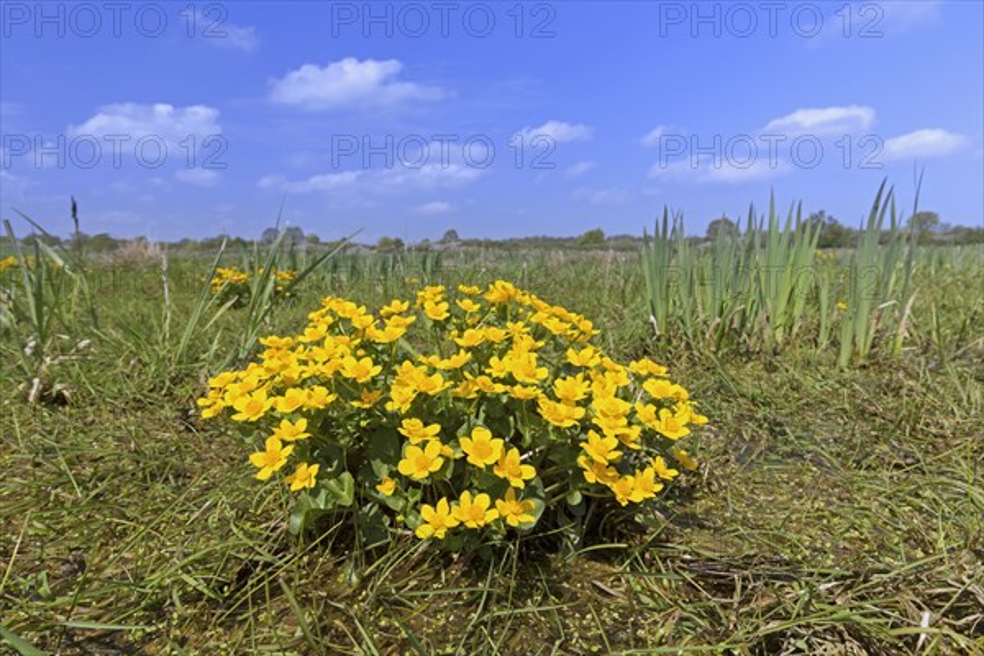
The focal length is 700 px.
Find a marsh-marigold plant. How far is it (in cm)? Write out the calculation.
Position in the image: (455, 414)
Edges: (199, 404), (701, 423)
Apparent size = sqrt((701 - 199)**2 + (423 - 404)**2) = 502 px
Actual size ~ 44.0 cm
Distance from the camera = focal length * actual size / apparent size = 700 * 44.0 / 502 = 61.4 cm
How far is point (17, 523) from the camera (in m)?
0.695
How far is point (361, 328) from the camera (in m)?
0.663
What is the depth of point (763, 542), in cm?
63.1
